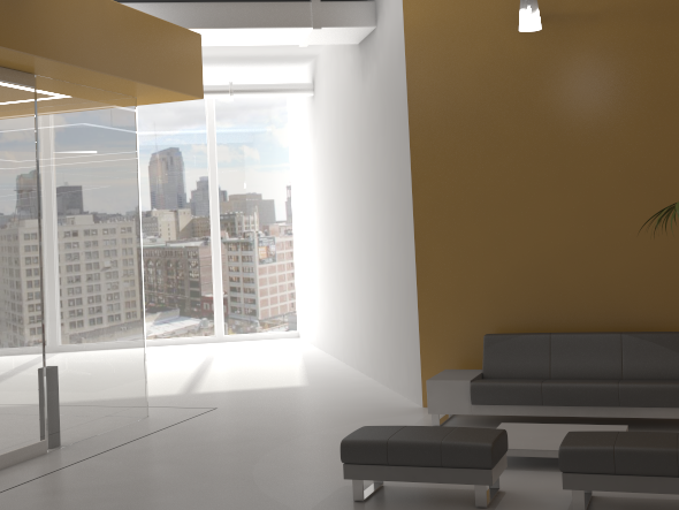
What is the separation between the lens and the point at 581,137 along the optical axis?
980 centimetres

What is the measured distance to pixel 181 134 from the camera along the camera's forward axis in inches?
704

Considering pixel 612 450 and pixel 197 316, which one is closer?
pixel 612 450

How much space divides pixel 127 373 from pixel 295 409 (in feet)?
5.78

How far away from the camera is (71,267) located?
924 centimetres

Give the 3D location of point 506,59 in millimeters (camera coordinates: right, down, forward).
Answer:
(1647, -1926, 10004)

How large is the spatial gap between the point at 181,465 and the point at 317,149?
8252 mm

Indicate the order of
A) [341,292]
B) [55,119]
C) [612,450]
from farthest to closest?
1. [341,292]
2. [55,119]
3. [612,450]

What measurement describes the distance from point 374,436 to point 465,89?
4.51 m

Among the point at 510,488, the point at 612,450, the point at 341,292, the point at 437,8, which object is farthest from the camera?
the point at 341,292

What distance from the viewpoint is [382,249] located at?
1173 cm

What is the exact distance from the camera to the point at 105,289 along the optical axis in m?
9.76

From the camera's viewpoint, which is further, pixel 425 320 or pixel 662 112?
pixel 425 320

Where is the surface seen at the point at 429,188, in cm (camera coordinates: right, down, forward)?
(91, -68, 1030)

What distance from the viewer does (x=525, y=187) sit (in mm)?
9988

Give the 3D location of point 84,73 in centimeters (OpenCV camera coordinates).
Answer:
(-224, -160, 884)

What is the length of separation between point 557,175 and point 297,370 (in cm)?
523

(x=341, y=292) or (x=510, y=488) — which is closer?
(x=510, y=488)

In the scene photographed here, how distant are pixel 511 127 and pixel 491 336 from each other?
2.05 m

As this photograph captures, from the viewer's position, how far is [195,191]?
1794cm

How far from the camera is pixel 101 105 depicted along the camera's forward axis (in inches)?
385

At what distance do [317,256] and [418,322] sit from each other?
5.86 m

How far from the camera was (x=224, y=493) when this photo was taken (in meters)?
7.18
